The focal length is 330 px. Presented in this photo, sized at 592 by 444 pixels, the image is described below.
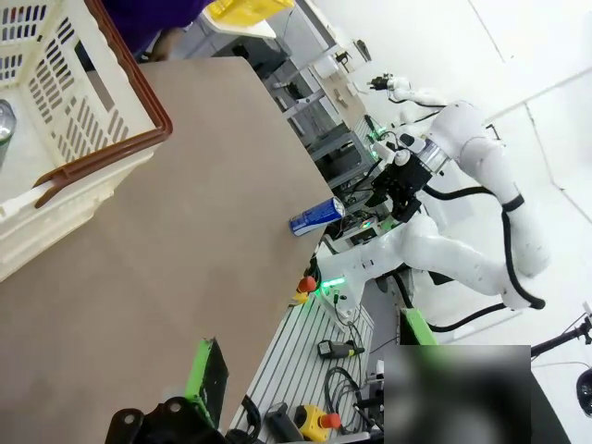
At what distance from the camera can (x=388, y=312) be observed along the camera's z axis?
3.418m

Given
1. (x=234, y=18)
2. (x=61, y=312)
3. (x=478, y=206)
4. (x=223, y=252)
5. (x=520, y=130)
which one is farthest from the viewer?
(x=478, y=206)

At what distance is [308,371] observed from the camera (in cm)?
83.0

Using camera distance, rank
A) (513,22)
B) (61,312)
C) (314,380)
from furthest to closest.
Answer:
(513,22) → (314,380) → (61,312)

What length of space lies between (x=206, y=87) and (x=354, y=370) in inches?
36.36

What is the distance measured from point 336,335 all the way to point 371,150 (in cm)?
187.3

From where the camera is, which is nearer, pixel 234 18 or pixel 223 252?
pixel 223 252

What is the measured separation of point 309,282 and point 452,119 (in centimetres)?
51.7

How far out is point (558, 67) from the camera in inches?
119.25

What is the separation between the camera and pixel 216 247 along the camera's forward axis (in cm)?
56.7

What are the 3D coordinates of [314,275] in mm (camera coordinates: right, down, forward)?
(38, 106, 989)

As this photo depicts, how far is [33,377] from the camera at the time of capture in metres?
0.245

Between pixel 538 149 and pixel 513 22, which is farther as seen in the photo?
pixel 538 149

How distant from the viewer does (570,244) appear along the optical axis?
9.526 feet

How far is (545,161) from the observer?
3801 mm

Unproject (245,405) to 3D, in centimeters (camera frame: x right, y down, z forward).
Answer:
(-11.5, 33.7, 61.5)

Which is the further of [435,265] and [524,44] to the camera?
[524,44]

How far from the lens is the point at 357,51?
2561 millimetres

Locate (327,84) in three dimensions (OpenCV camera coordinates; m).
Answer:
(0.197, -1.189, 2.375)

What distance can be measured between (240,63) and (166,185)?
1.994 feet

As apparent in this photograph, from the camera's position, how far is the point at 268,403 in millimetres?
673

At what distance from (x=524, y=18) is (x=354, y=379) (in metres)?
4.581

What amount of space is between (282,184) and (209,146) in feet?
0.812
